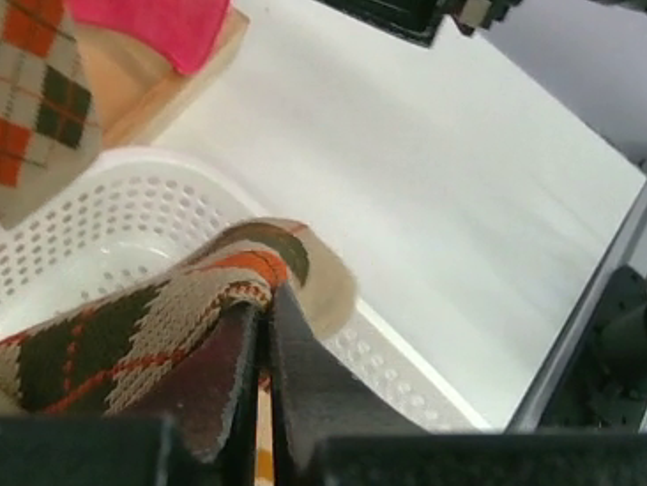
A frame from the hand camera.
Distance, the point at (x=455, y=444) to the point at (x=483, y=0)?
A) 19.4 centimeters
B) 41.2 centimeters

A

Along the viewing direction, how far away is the point at (x=255, y=140)?
A) 122.1 centimeters
B) 555.5 centimeters
C) 57.2 centimeters
D) 260.4 centimeters

C

For this image, determine the depth of the point at (x=329, y=71).
A) 42.2 centimeters
B) 64.5 centimeters
C) 18.1 centimeters
D) 27.6 centimeters

B

Give me the depth of the point at (x=455, y=444).
A) 6.5 centimeters
B) 3.5 centimeters

B

How much distance separates the camera from the point at (x=274, y=297)?
A) 30.0 centimeters
B) 14.0 centimeters
C) 6.5 centimeters
D) 3.0 centimeters

B

What depth would a depth sensor at the camera report for the point at (x=149, y=188)?
A) 44.0 centimeters
B) 69.5 centimeters

A

whether the point at (x=30, y=246) is farther from the viewer than the point at (x=483, y=0)
A) No
B) Yes

B

How far would I have to move to get from the point at (x=274, y=297) to the point at (x=255, y=140) in a straight line?
A) 66.2 centimeters
B) 44.6 centimeters
C) 98.3 centimeters
D) 145.9 centimeters

B

